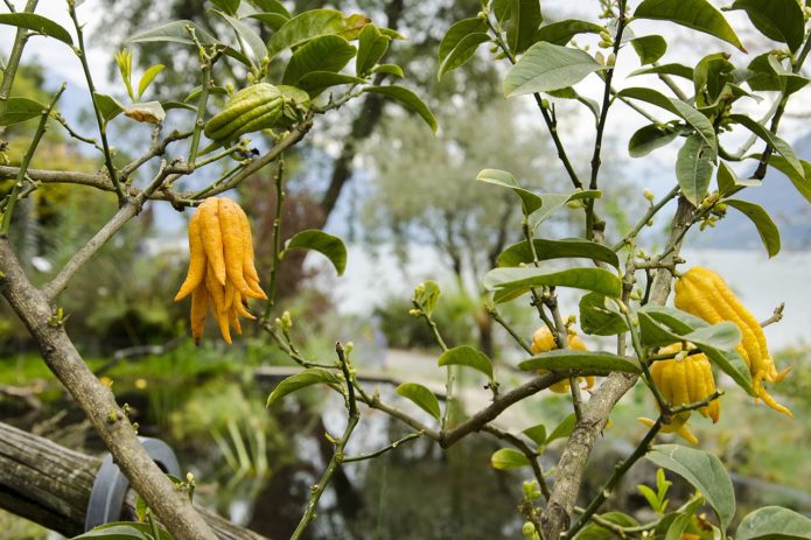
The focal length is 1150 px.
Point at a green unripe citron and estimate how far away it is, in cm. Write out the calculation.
Position in the image: (246, 112)
Edge pixels: (205, 135), (280, 93)
Apparent span = √((280 - 205)² + (135 - 93)²) = 86 px
True span ≈ 7.4 cm
Distance from the camera = focal length × true span / apparent span = 1150 × 7.4 / 86 = 99.0 cm
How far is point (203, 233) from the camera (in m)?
0.988
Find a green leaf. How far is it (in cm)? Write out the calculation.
Position in the image: (550, 279)
Edge pixels: (483, 281), (620, 281)
Apparent span = 620 - 483 = 137 px
True span ≈ 10.1 cm
Distance from the camera = focal length × true span / apparent span = 1150 × 10.1 / 137 = 84.8 cm
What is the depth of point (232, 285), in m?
0.993
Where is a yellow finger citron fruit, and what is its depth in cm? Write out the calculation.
Position in the image: (731, 309)
Edge pixels: (689, 271), (792, 416)
Apparent span = √((792 - 689)² + (416 - 271)²) = 178 px
True span ≈ 15.5 cm
Distance from the camera = focal length × true span / apparent span = 1150 × 15.5 / 178 = 100.1 cm
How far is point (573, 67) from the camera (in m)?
0.961
